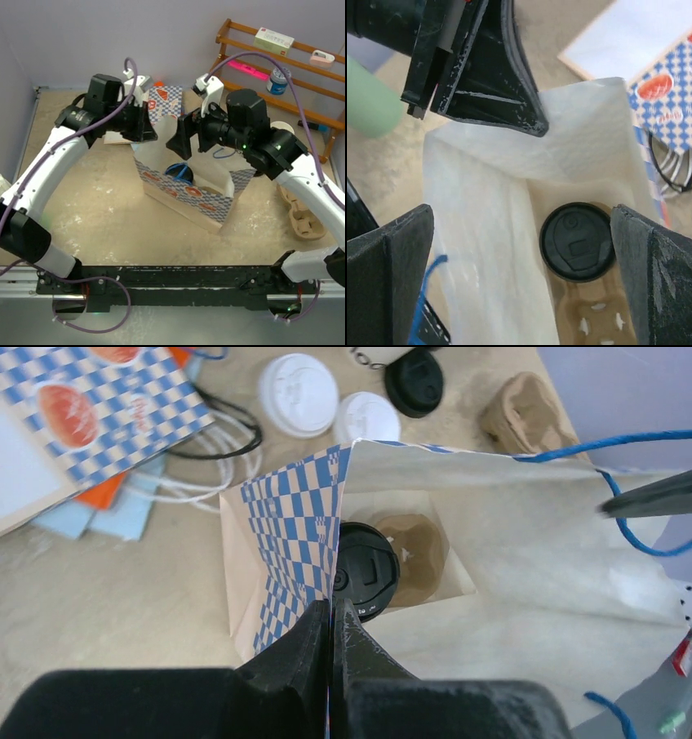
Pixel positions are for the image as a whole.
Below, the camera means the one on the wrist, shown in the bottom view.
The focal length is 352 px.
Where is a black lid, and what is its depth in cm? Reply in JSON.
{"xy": [414, 381], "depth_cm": 45.0}
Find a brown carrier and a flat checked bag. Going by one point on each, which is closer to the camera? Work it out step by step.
Brown carrier: pixel (526, 412), depth ≈ 52.5 cm
Flat checked bag: pixel (81, 404), depth ≈ 29.5 cm
Depths: 29.5 < 52.5
Closer to the camera: flat checked bag
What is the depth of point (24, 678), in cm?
30.0
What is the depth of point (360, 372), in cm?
44.4
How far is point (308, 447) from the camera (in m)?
0.414
